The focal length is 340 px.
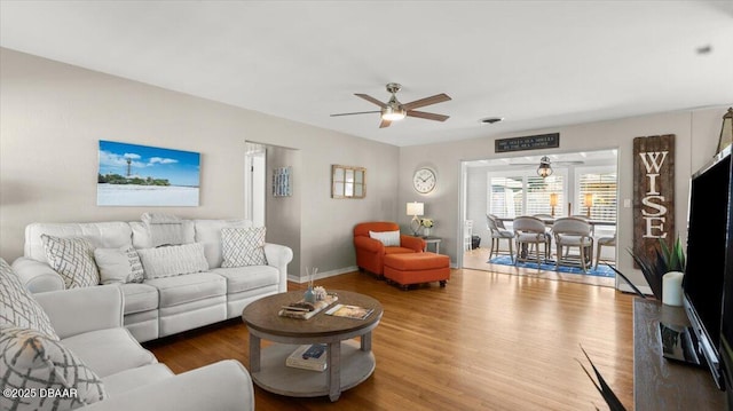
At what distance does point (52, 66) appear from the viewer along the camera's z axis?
296cm

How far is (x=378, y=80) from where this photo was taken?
3.29 metres

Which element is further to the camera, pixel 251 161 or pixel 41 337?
pixel 251 161

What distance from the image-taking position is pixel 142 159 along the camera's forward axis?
3477 mm

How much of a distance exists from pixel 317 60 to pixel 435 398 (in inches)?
105

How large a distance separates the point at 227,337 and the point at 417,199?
4485mm

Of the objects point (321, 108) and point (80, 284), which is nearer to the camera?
point (80, 284)

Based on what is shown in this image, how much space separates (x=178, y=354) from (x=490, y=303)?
127 inches

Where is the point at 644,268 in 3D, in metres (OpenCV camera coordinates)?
(1.63, 0.37, 2.00)

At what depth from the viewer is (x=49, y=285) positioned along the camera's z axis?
7.15 ft

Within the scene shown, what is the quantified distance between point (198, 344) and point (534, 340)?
9.36 ft

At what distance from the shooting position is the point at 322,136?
5.35 metres

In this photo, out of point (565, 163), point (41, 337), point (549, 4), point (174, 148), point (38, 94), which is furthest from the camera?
point (565, 163)

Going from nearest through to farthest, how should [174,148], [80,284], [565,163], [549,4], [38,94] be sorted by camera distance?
[549,4]
[80,284]
[38,94]
[174,148]
[565,163]

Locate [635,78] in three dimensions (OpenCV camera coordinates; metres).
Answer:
(2.51, -1.19, 3.19)

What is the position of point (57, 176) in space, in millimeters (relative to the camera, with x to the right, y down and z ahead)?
(-2732, -253, 3016)

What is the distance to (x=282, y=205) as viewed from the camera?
212 inches

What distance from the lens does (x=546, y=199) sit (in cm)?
842

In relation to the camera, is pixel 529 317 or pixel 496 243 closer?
pixel 529 317

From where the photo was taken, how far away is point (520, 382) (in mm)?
2238

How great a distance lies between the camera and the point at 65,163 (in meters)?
3.05

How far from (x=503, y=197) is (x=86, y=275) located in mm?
8669

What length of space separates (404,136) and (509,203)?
4.35m
